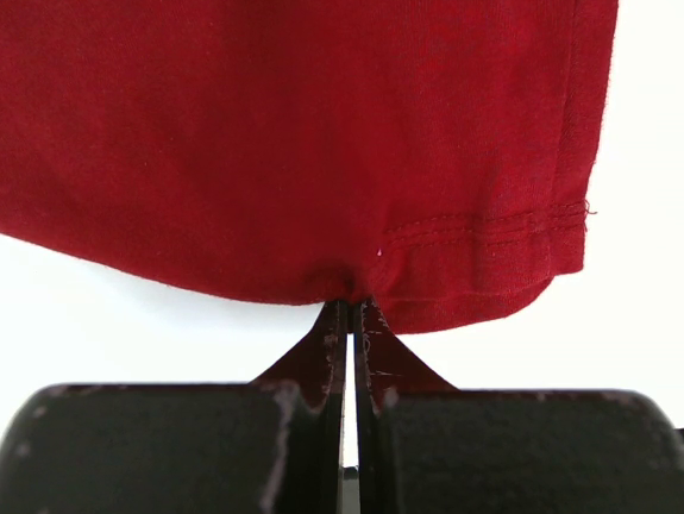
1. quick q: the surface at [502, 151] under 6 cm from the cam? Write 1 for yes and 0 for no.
0
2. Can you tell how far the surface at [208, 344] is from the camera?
16.9 cm
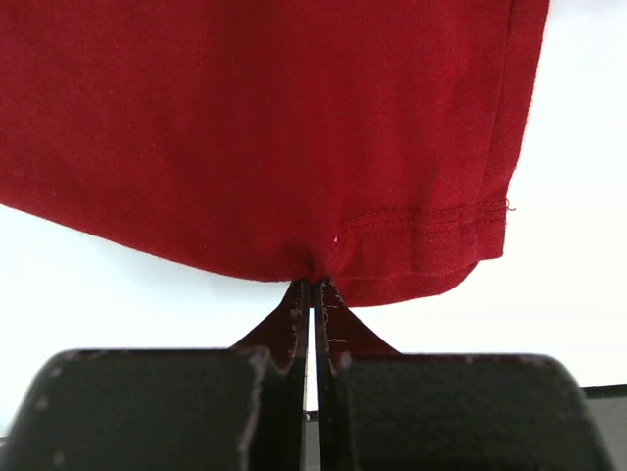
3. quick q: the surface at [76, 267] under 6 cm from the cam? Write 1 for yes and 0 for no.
0
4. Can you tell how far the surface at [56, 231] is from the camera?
13.9 cm
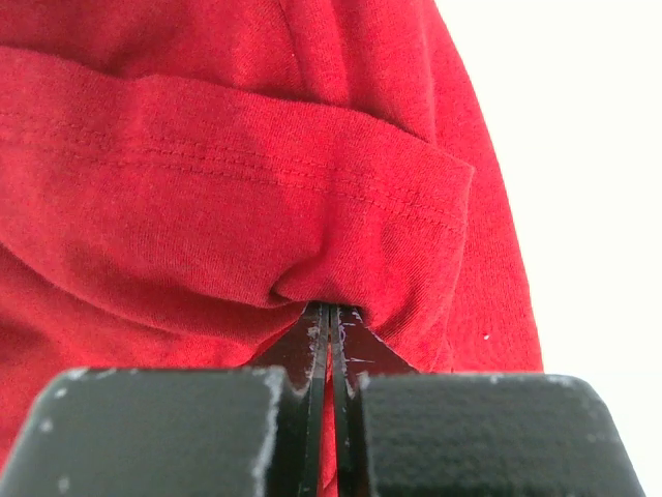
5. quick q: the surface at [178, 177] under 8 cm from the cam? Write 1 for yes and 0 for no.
0
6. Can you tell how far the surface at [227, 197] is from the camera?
11.2 cm
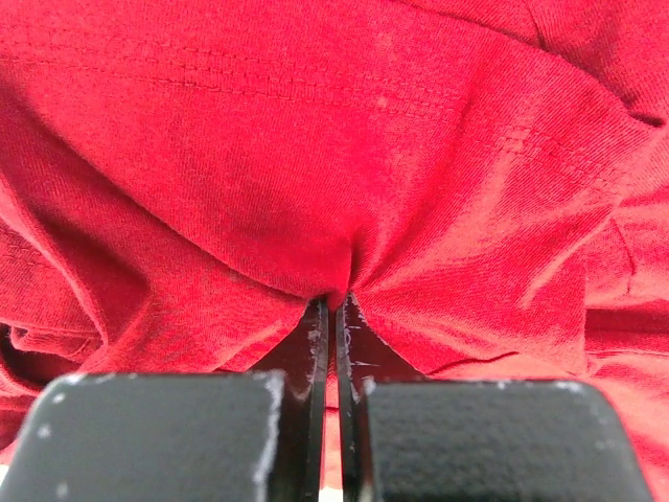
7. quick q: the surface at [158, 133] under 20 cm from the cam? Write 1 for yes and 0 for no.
1
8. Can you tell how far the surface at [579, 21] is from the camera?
9.2 cm
